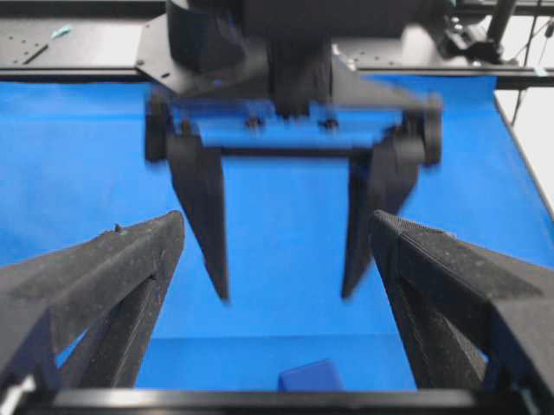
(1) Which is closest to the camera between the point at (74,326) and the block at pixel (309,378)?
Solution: The point at (74,326)
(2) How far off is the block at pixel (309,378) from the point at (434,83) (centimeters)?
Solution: 38.6 centimeters
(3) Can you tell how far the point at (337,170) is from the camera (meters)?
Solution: 0.541 meters
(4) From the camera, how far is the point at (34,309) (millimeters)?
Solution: 92 millimeters
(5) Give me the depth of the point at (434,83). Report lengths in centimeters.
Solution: 60.9 centimeters
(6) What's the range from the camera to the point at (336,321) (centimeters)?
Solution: 43.2 centimeters
